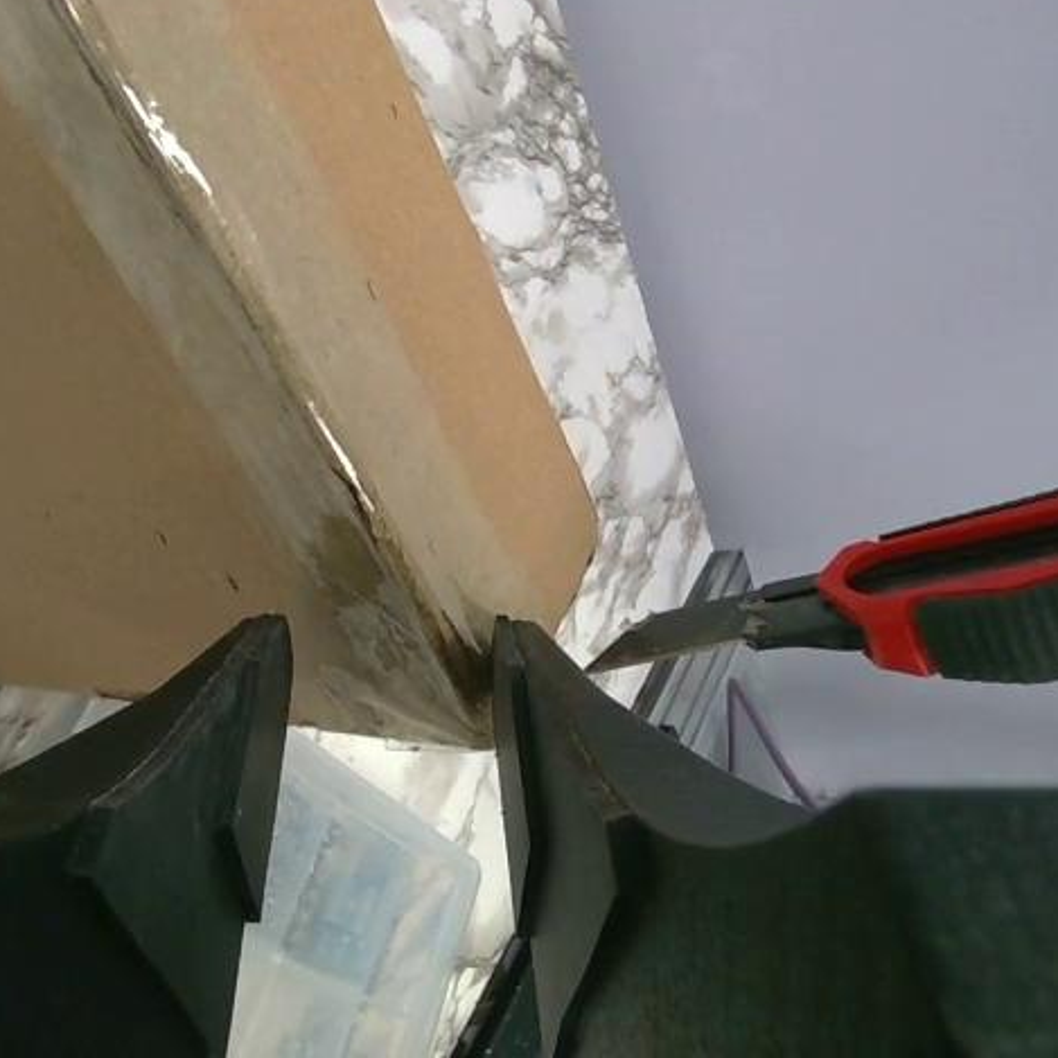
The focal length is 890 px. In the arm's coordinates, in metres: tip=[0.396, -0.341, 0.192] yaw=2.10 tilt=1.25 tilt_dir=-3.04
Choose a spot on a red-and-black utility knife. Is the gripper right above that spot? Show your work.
Red-and-black utility knife: pixel (1020, 589)
Going straight down, the gripper lands at: (389, 639)
Gap right in the image ≈ 0.038 m
Gap up in the image ≈ 0.006 m
Image right, in the arm's axes = (cos(yaw), sin(yaw)) = (cos(2.10), sin(2.10)) = (-0.505, 0.863)
Image up, in the arm's axes = (-sin(yaw), cos(yaw)) = (-0.863, -0.505)
Move = gap right * image right + gap up * image up = 0.038 * (-0.505, 0.863) + 0.006 * (-0.863, -0.505) = (-0.024, 0.030) m
Goal = tip + move = (0.396, -0.341) + (-0.024, 0.030) = (0.372, -0.311) m
Distance to move = sqrt((-0.024)^2 + 0.030^2) = 0.038 m
Lined up (within 0.02 m)? 0.038 >= 0.02, so no
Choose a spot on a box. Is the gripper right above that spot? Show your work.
Box: pixel (98, 278)
Going straight down, the gripper lands at: (389, 639)
Gap right in the image ≈ -0.053 m
Gap up in the image ≈ 0.048 m
Image right, in the arm's axes = (cos(yaw), sin(yaw)) = (cos(2.10), sin(2.10)) = (-0.505, 0.863)
Image up, in the arm's axes = (-sin(yaw), cos(yaw)) = (-0.863, -0.505)
Move = gap right * image right + gap up * image up = -0.053 * (-0.505, 0.863) + 0.048 * (-0.863, -0.505) = (-0.015, -0.070) m
Goal = tip + move = (0.396, -0.341) + (-0.015, -0.070) = (0.381, -0.411) m
Distance to move = sqrt((-0.015)^2 + (-0.070)^2) = 0.072 m
Lined up (within 0.02 m)? 0.072 >= 0.02, so no
